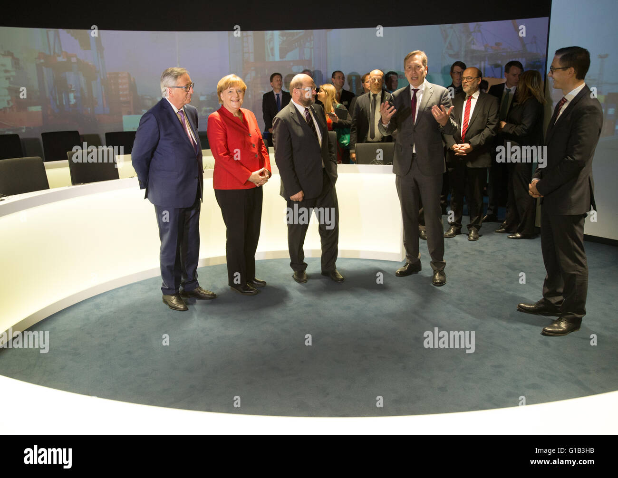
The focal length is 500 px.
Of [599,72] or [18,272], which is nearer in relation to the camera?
[18,272]

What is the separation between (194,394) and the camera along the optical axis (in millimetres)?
2543

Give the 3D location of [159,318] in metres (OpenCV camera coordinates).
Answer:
(-1.05, 0.56, 3.53)

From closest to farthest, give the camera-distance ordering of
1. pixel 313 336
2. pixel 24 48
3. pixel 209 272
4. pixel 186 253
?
pixel 313 336
pixel 186 253
pixel 209 272
pixel 24 48

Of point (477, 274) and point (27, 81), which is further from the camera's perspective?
point (27, 81)

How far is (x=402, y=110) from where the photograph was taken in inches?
157

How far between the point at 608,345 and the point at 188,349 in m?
2.49

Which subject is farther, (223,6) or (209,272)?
(223,6)

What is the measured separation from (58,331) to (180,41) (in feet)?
19.8

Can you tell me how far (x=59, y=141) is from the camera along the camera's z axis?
22.0ft

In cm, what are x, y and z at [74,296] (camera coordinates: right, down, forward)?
(-177, 44, 379)

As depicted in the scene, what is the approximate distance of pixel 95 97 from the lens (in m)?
7.68

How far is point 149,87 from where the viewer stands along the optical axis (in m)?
8.11

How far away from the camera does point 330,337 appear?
3.16 m

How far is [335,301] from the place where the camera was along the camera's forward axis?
375cm

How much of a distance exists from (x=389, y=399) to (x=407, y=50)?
657 centimetres

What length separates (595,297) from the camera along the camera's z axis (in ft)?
12.2

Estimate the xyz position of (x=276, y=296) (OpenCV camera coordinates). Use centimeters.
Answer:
(-25, 44, 389)

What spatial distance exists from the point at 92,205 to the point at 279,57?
5167mm

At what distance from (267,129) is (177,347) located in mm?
4638

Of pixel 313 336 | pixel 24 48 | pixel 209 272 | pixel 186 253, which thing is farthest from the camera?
pixel 24 48

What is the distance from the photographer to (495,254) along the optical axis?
4.80 metres

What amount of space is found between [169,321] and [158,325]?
0.09 m
